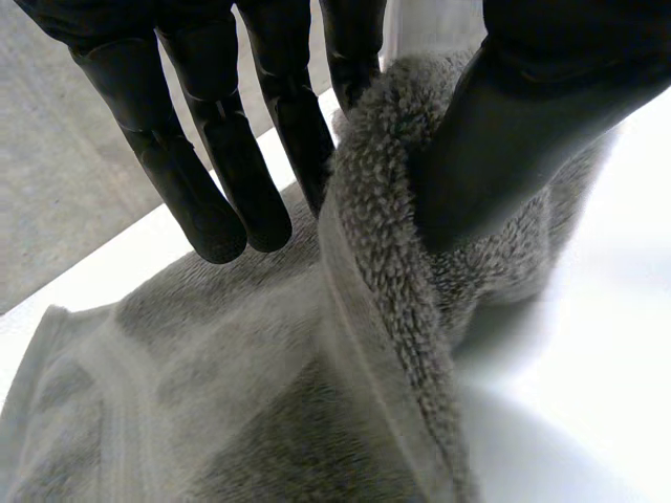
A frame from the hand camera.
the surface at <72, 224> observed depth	0.611 meters.
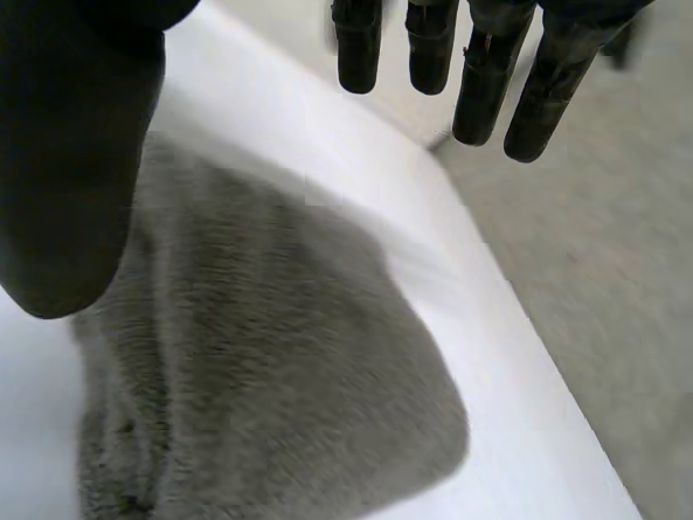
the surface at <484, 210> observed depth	0.804 meters.
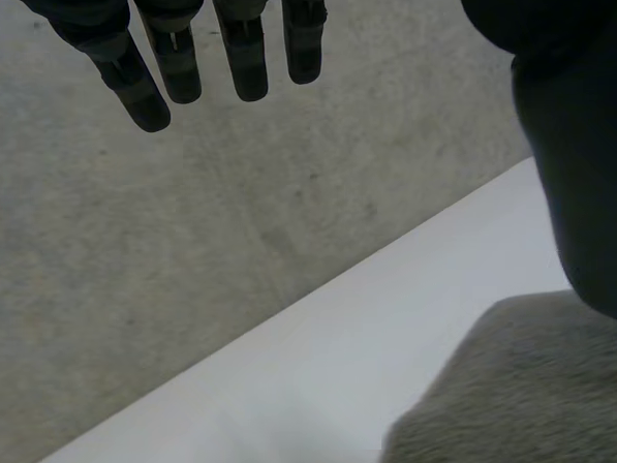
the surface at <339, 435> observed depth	0.344 meters.
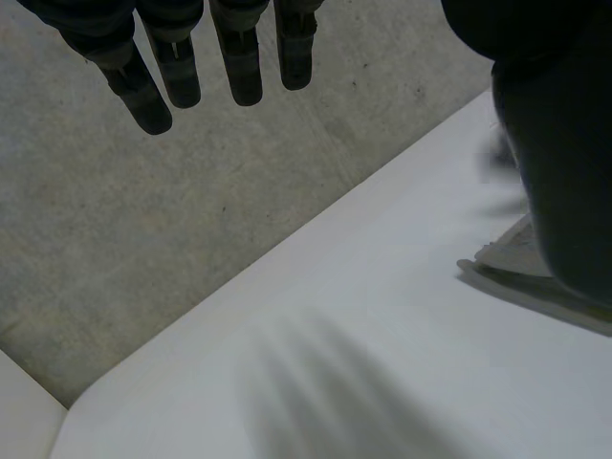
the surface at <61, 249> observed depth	0.524 meters.
